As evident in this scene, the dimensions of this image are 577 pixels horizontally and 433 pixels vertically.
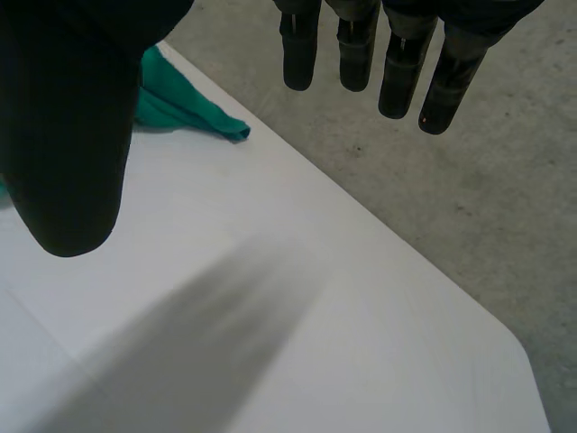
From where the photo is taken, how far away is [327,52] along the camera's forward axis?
62.5cm

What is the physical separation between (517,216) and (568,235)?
0.249ft

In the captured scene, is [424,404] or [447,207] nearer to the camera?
[424,404]

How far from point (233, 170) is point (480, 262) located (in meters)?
0.456

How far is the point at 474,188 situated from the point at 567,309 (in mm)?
252

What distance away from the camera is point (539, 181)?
549 mm

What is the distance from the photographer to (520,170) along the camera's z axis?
555 millimetres

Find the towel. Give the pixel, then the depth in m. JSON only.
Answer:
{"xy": [181, 103], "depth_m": 0.475}

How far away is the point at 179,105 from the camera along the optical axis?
0.475 metres

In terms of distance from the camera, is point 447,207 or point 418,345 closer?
point 418,345

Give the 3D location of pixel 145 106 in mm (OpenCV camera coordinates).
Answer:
(-173, -132, 439)

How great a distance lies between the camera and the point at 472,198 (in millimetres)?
595

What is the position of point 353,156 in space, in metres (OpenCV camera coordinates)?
(0.127, -0.105, 0.658)

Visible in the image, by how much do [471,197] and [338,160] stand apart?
0.237 m

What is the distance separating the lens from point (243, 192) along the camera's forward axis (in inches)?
18.18

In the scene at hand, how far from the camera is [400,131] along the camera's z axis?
61.2 centimetres

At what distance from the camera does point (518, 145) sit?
546 mm
